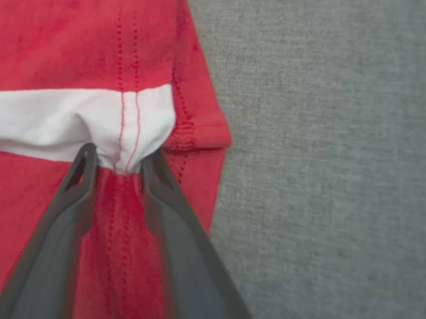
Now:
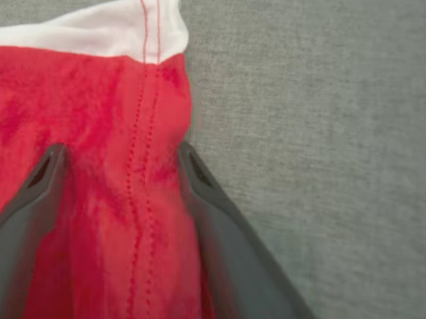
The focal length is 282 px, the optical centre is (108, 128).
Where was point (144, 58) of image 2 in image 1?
out of view
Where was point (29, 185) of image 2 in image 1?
on the gripper
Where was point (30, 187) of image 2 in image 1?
on the gripper
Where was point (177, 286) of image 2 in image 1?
out of view
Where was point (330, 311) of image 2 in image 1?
out of view
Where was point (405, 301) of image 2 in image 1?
out of view
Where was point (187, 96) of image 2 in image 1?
out of view
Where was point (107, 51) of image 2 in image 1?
out of view
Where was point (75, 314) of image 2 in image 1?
out of view
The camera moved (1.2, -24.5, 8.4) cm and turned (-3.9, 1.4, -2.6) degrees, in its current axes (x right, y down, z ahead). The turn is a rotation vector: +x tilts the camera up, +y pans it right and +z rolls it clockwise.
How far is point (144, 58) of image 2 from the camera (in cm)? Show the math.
Match in image 1: out of view, so can't triangulate
Depth by eye ≈ 11.1 cm
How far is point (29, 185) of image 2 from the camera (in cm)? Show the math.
Match in image 1: it moves with the camera, so can't triangulate
Depth by eye ≈ 8.3 cm
